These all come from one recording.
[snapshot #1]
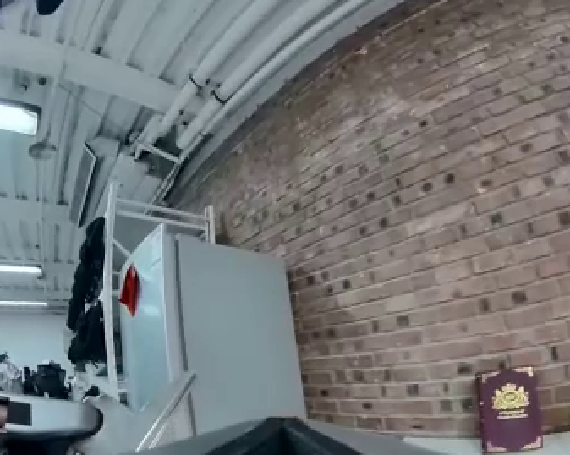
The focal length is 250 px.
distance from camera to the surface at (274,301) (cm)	95.5
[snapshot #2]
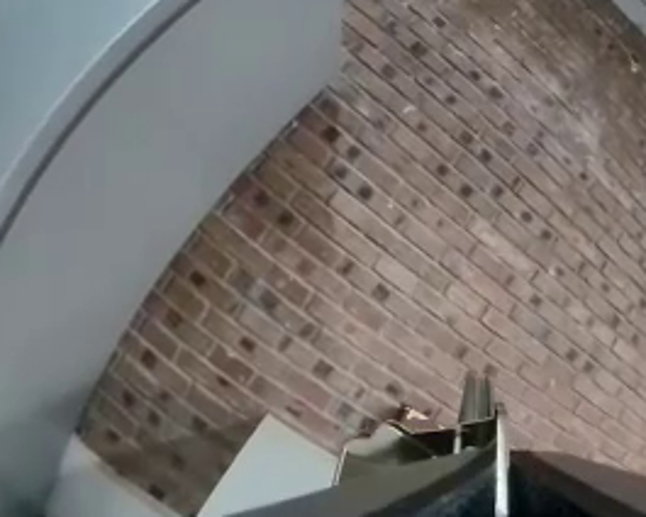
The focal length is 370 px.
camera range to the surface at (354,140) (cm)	95.1
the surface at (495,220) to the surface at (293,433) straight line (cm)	75.9
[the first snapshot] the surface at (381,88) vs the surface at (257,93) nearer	surface at (381,88)
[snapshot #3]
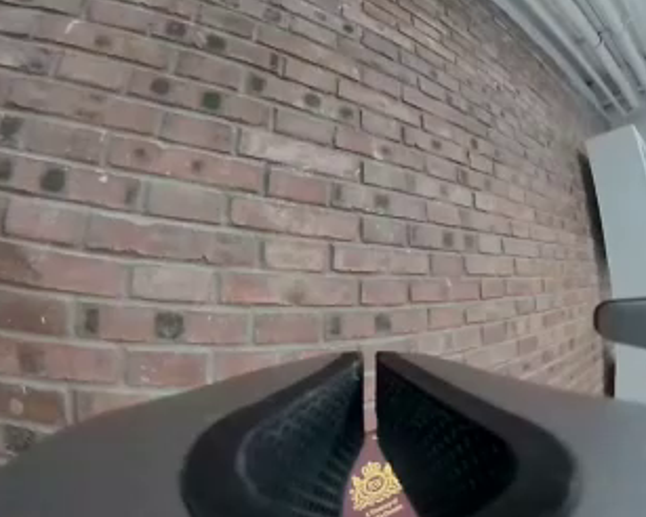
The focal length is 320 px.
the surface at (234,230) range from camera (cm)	48.4
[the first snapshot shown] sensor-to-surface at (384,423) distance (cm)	68.2
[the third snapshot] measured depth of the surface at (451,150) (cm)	74.7
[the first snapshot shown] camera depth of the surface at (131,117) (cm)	192.3
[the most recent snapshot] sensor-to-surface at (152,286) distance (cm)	42.6
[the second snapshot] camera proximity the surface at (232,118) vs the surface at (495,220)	surface at (232,118)
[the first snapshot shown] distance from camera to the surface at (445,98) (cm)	84.7
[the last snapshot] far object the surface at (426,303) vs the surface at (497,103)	surface at (497,103)
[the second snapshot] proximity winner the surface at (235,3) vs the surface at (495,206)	surface at (235,3)
